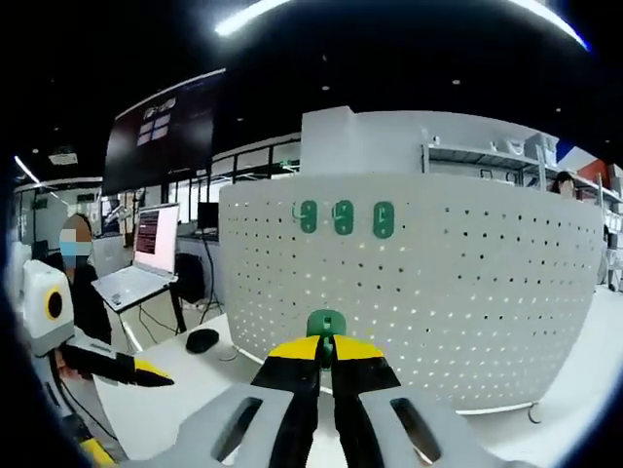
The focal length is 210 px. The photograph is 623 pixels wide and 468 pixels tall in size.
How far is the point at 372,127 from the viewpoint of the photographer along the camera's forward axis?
8.238 ft

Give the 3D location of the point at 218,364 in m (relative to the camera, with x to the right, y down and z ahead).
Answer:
(-0.232, 0.276, 0.350)

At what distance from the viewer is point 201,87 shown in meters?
0.413

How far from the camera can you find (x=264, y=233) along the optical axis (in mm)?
327

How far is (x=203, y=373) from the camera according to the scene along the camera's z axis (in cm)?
30.7

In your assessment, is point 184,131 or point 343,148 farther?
point 343,148

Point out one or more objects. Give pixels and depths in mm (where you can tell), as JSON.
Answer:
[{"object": "computer mouse", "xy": [202, 339], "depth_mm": 407}, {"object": "green hook assembly", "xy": [326, 324], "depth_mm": 122}, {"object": "pegboard", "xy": [439, 292], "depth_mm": 218}, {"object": "laptop", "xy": [145, 254]}]

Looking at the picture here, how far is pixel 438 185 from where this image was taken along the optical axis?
0.206 meters

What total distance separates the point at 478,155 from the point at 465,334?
2.398 m

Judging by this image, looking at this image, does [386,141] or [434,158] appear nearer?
[434,158]

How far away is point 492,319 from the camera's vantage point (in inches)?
7.28

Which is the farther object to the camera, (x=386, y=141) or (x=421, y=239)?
(x=386, y=141)

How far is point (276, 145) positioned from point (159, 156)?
3687 millimetres

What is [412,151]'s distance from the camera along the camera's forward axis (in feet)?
7.661

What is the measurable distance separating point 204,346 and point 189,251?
2410mm

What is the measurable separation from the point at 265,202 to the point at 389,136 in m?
2.678

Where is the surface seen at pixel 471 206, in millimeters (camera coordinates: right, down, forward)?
(171, -38, 191)

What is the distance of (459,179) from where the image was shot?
7.60 inches
